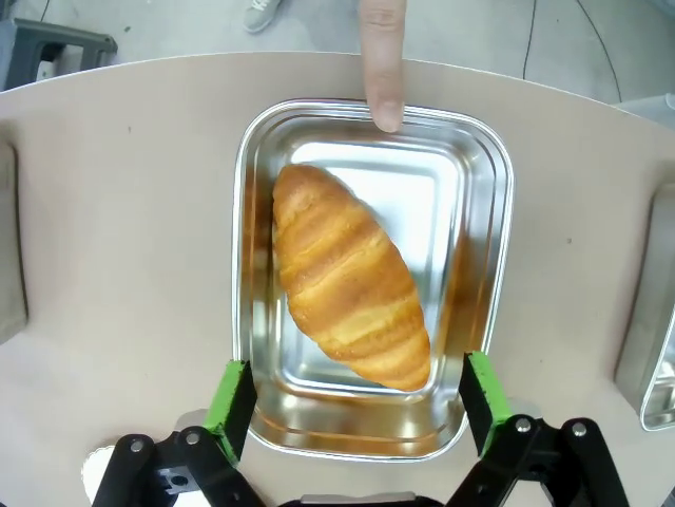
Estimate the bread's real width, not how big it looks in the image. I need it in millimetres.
66 mm
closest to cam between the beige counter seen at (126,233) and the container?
The container
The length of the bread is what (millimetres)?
144 mm
